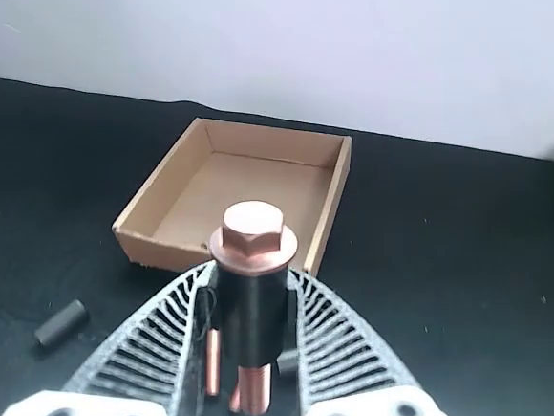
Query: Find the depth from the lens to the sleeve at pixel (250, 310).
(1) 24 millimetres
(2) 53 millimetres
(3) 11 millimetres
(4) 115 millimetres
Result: 4
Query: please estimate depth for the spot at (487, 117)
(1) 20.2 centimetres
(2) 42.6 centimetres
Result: 2
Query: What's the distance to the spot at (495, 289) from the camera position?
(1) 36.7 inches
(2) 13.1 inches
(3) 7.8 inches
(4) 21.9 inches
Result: 2
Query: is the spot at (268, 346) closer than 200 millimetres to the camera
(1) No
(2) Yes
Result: 2
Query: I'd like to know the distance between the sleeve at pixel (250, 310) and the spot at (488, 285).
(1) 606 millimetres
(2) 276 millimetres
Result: 2
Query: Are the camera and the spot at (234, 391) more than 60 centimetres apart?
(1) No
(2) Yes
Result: 1
